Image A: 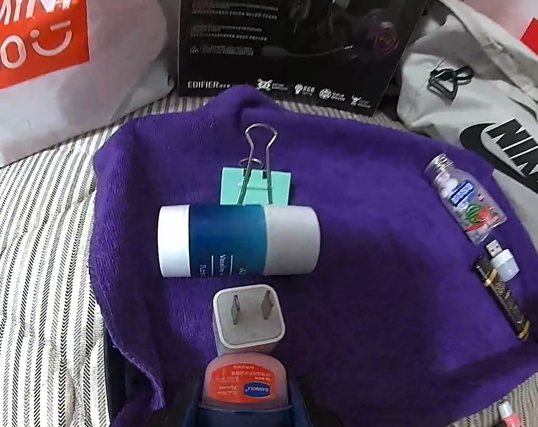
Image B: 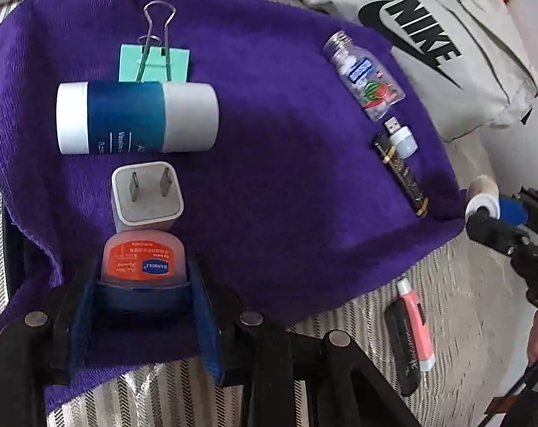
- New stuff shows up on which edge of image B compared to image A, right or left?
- Right
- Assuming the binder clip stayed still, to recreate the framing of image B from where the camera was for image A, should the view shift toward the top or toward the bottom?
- Toward the bottom
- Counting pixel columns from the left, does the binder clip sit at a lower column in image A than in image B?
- No
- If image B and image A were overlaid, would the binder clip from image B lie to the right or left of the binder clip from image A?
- Left
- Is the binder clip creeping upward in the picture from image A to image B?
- Yes
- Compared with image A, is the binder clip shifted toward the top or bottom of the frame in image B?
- Top
